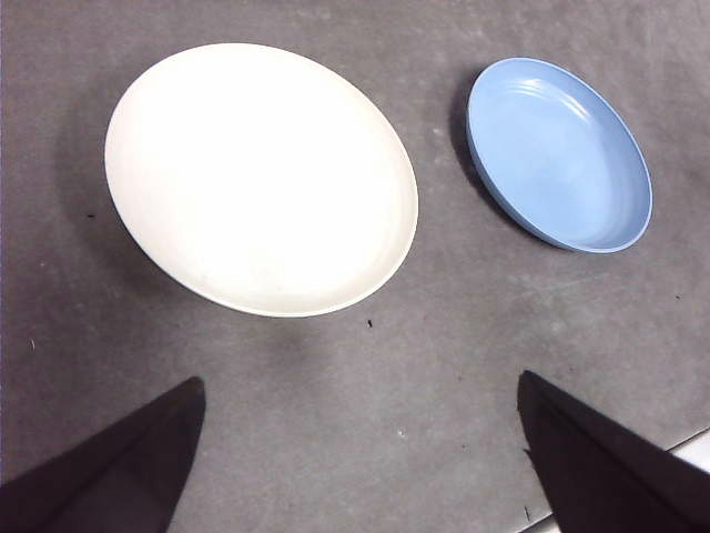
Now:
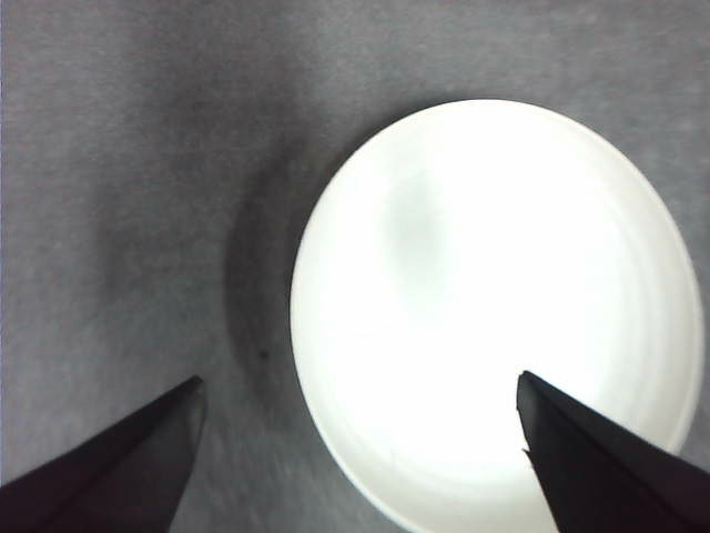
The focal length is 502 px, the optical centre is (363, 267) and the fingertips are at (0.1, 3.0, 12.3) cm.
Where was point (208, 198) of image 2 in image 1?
[38, 111]
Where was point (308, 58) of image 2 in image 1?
[116, 29]
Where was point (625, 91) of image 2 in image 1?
[356, 59]
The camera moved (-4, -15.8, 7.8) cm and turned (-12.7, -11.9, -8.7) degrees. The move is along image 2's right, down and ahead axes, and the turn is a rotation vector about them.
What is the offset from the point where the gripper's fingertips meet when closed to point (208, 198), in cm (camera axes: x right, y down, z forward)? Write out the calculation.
Same point in image 1: (38, 111)
Lens distortion: small
Without the rotation = (38, 111) rotated by (12.7, 11.9, 8.7) degrees = (180, -40)
Parallax in y = -40 - 198 = -238 px
Pixels from centre = -40 - 267 = -307 px
Depth = (focal length × move down - pixels from centre × move ahead) / parallax = (502 × (-15.8) - (-307) × 7.8) / (-238) = (-7931.6 - (-2394.6)) / (-238) = -5537 / (-238) = 23.3 cm
Right of the camera = (x - centre x) × depth / focal length = (208 - 363) × 23.3 / 502 = -7.2 cm
Down from the camera = (y - centre y) × depth / focal length = (198 - 267) × 23.3 / 502 = -3.2 cm
Offset = (right, down, depth) - fingertips = (-7.2, -3.2, 23.3) - (0.1, 3.0, 12.3) = (-7.3, -6.2, 11.0) cm
Would the fingertips close on that exact spot? no
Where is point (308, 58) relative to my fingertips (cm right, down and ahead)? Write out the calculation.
Same point in image 1: (116, 29)
Lens distortion: small
Without the rotation = (116, 29) rotated by (12.7, 11.9, 8.7) degrees = (258, -132)
Parallax in y = -132 - 58 = -190 px
Pixels from centre = -132 - 267 = -399 px
Depth = (focal length × move down - pixels from centre × move ahead) / parallax = (502 × (-15.8) - (-399) × 7.8) / (-190) = (-7931.6 - (-3112.2)) / (-190) = -4819.4 / (-190) = 25.4 cm
Right of the camera = (x - centre x) × depth / focal length = (308 - 363) × 25.4 / 502 = -2.8 cm
Down from the camera = (y - centre y) × depth / focal length = (58 - 267) × 25.4 / 502 = -10.6 cm
Offset = (right, down, depth) - fingertips = (-2.8, -10.6, 25.4) - (0.1, 3.0, 12.3) = (-2.9, -13.6, 13.1) cm
Would the fingertips close on that exact spot? no
